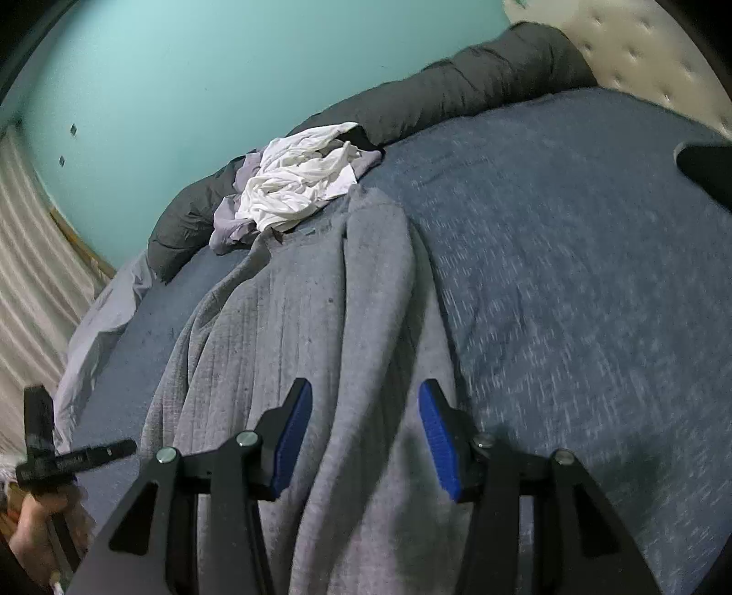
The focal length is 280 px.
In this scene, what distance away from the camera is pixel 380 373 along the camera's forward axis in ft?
0.58

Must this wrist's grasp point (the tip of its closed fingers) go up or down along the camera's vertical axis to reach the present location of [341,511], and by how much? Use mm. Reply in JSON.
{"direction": "down", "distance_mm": 75}

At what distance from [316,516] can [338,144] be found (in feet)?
2.53

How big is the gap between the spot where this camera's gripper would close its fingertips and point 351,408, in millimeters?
40

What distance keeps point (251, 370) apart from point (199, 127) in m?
1.21

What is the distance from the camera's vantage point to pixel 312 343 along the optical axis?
218 mm

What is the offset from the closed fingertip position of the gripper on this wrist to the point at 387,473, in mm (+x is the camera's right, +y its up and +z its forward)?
(12, -61, 23)

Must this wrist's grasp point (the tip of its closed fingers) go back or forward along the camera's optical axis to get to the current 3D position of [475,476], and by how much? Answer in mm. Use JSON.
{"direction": "back", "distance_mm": 61}

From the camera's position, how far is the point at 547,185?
0.28m

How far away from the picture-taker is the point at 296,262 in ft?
1.21

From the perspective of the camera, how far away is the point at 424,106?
598 millimetres

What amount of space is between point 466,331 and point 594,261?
141mm

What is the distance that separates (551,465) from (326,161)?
692 mm

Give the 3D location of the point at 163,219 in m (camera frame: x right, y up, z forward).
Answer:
(-0.764, 0.354, 0.820)

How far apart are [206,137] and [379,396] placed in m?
1.29

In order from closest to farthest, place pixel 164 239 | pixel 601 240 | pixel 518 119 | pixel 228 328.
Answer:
pixel 601 240
pixel 228 328
pixel 518 119
pixel 164 239

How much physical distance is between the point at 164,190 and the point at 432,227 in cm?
138.4

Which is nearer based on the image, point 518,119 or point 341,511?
point 341,511

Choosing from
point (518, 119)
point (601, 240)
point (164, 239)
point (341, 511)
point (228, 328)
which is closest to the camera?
point (341, 511)

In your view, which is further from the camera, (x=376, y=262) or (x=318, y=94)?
(x=318, y=94)

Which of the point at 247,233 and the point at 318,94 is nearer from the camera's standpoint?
the point at 247,233

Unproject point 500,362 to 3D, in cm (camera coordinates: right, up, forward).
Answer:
(9.9, -3.6, 18.8)

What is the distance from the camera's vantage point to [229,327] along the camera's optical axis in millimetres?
307

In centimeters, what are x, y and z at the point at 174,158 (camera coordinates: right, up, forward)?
(-88.8, 72.3, 93.5)

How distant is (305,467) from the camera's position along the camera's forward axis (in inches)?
5.72

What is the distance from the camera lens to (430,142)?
571 mm

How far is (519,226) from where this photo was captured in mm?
261
